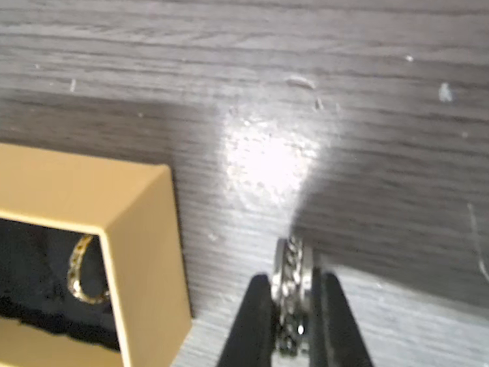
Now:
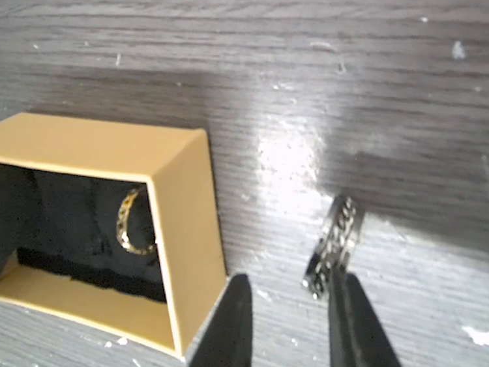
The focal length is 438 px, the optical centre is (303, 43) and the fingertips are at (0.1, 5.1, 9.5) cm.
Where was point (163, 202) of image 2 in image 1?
[117, 255]
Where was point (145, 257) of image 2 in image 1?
[100, 305]
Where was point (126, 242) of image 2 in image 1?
[78, 292]
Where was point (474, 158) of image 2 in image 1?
[459, 206]
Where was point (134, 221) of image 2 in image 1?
[88, 267]
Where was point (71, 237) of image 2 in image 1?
[19, 279]
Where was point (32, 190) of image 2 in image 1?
out of view
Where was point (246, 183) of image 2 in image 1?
[214, 222]
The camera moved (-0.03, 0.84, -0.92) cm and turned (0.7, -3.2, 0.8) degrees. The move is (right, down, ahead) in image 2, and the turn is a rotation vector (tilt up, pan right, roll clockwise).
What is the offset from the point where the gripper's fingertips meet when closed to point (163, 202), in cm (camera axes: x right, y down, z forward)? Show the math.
In image 1: (117, 255)
Lens distortion: small
Without the rotation = (117, 255) rotated by (-0.7, 3.2, -0.8) degrees = (147, 259)
Parallax in y = 259 - 202 = 57 px
Pixels from centre = 259 - 43 = 216 px
Depth = (focal length × move down - pixels from centre × move ahead) / parallax = (438 × 0.84 - 216 × (-0.92)) / 57 = (367.92 - (-198.72)) / 57 = 566.64 / 57 = 9.9 cm
Right of the camera ≈ -3.2 cm
Down from the camera ≈ 3.4 cm
From the fingertips = (right, down, depth) - fingertips = (-3.2, 3.4, 9.9) - (0.1, 5.1, 9.5) = (-3.3, -1.7, 0.4) cm
Is that point where the fingertips would close? maybe
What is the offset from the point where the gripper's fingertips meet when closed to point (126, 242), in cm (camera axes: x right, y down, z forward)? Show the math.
In image 1: (78, 292)
Lens distortion: small
Without the rotation = (78, 292) rotated by (-0.7, 3.2, -0.8) degrees = (110, 295)
Parallax in y = 295 - 242 = 53 px
Pixels from centre = 295 - 43 = 252 px
Depth = (focal length × move down - pixels from centre × move ahead) / parallax = (438 × 0.84 - 252 × (-0.92)) / 53 = (367.92 - (-231.84)) / 53 = 599.76 / 53 = 11.3 cm
Right of the camera ≈ -4.6 cm
Down from the camera ≈ 4.8 cm
From the fingertips = (right, down, depth) - fingertips = (-4.6, 4.8, 11.3) - (0.1, 5.1, 9.5) = (-4.7, -0.3, 1.8) cm
Is that point where the fingertips would close? no
